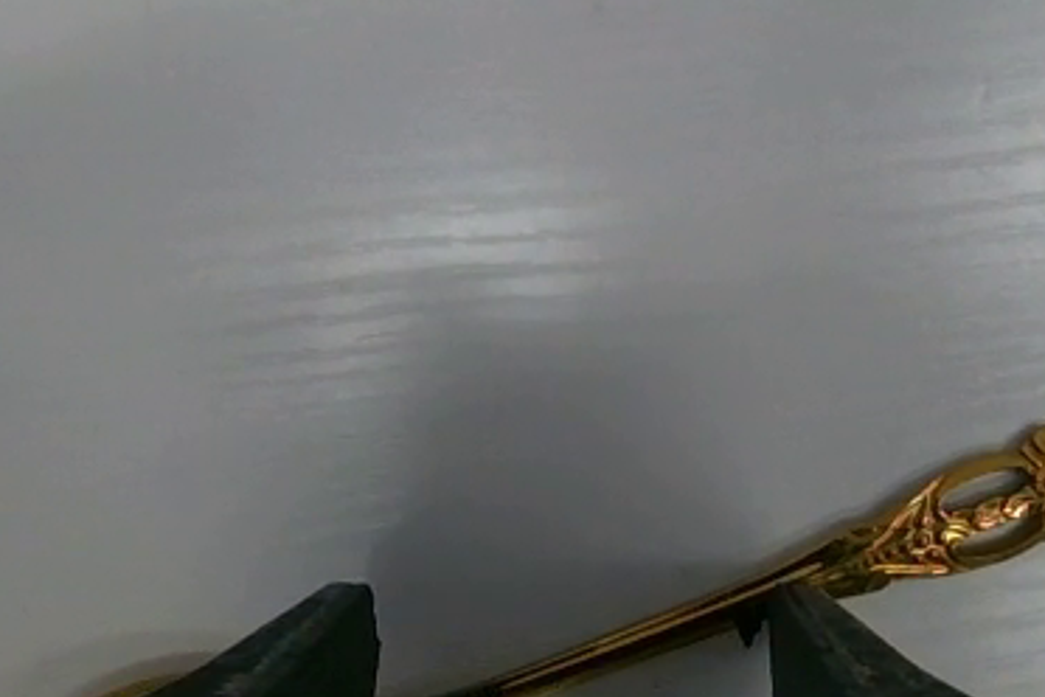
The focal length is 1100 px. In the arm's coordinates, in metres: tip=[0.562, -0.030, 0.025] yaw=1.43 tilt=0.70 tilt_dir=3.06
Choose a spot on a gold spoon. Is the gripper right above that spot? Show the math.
Gold spoon: pixel (931, 535)
Where the gripper would land: (570, 595)
Error right in the picture: about 0.048 m
Error up in the picture: about 0.010 m
Picture right, in the arm's axes = (cos(yaw), sin(yaw)) = (cos(1.43), sin(1.43)) = (0.140, 0.990)
Picture up, in the arm's axes = (-sin(yaw), cos(yaw)) = (-0.990, 0.140)
Move = error right * picture right + error up * picture up = 0.048 * (0.140, 0.990) + 0.010 * (-0.990, 0.140) = (-0.003, 0.049) m
Goal = tip + move = (0.562, -0.030) + (-0.003, 0.049) = (0.559, 0.019) m
Distance to move = sqrt((-0.003)^2 + 0.049^2) = 0.049 m
Lined up (within 0.02 m)? 0.049 >= 0.02, so no
